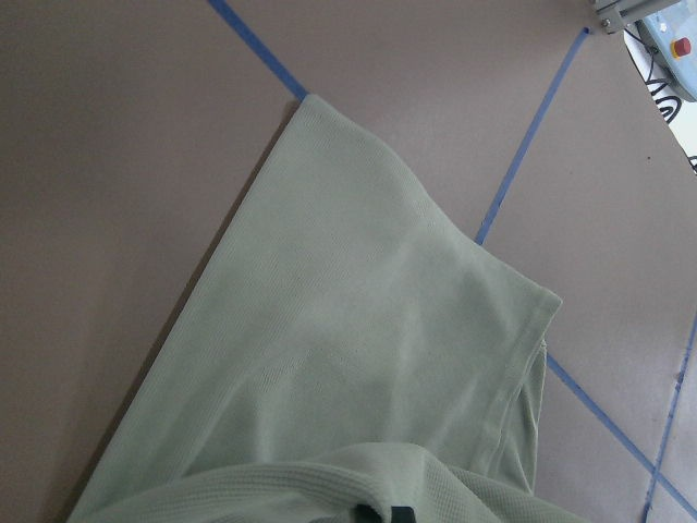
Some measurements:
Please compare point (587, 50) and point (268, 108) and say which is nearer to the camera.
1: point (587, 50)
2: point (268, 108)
2

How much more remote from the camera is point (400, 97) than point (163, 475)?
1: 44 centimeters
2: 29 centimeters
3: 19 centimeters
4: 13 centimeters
4

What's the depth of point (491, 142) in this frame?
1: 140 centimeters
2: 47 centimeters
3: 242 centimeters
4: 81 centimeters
2

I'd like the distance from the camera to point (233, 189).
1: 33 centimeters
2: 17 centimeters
1

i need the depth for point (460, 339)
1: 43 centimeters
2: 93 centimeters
1

